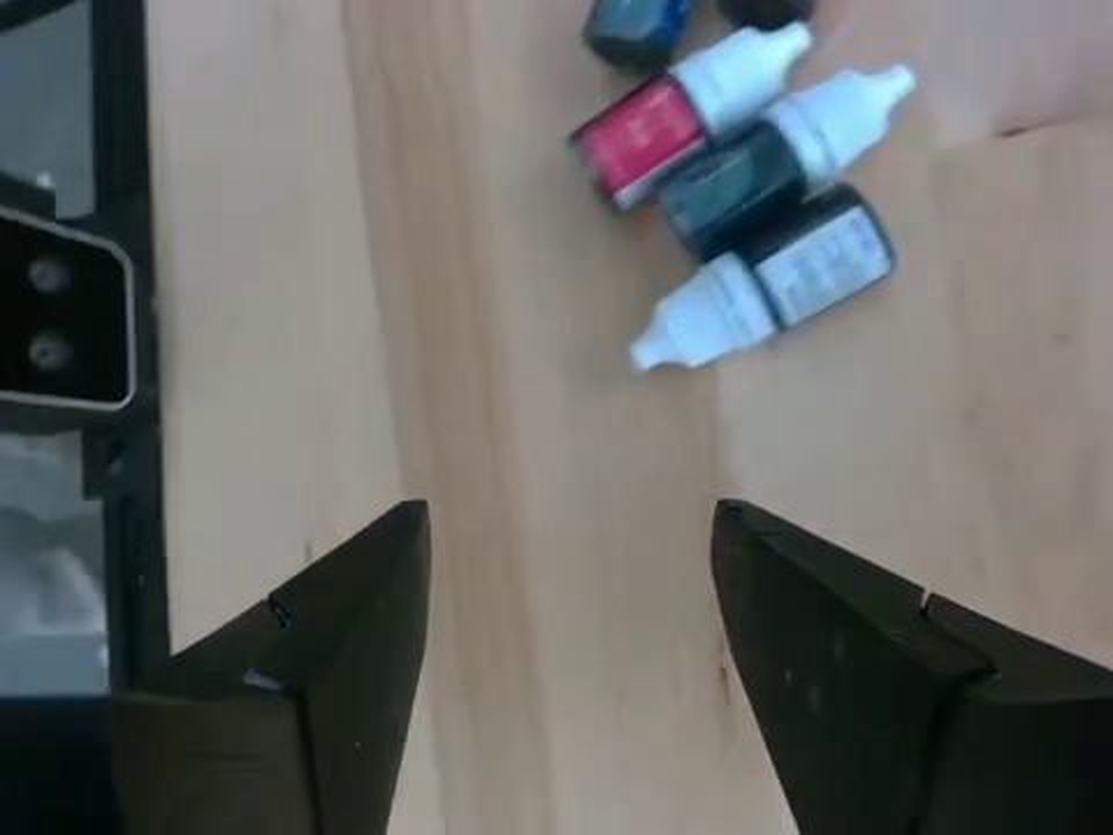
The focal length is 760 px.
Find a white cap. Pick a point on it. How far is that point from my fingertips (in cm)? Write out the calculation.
Where the fingertips would meet: pixel (588, 540), depth ≈ 10.9 cm
White cap: pixel (831, 119), depth ≈ 13.3 cm
Forward = object depth − fingertip depth = 13.3 − 10.9 = 2.4 cm
Right of the fingertips ≈ 4.6 cm
Down from the fingertips ≈ -7.1 cm
Total distance = √(forward² + right² + down²) = √(2.4² + 4.6² + (-7.1)²) = 8.8 cm
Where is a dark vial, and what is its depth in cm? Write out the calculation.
Location: (629, 38)
Opposite edges: (585, 37), (680, 37)
Apparent span = 680 − 585 = 95 px
True span ≈ 1.9 cm
Distance = focal length × true span / apparent span = 760 × 1.9 / 95 = 15.2 cm
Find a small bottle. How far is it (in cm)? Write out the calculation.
Location: (701, 100)
Opposite edges: (673, 67), (724, 139)
Apparent span = √((724 − 673)² + (139 − 67)²) = 88 px
True span ≈ 1.7 cm
Distance = focal length × true span / apparent span = 760 × 1.7 / 88 = 14.7 cm
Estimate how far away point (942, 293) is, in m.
0.138
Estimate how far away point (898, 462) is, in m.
0.137
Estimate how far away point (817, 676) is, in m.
0.084
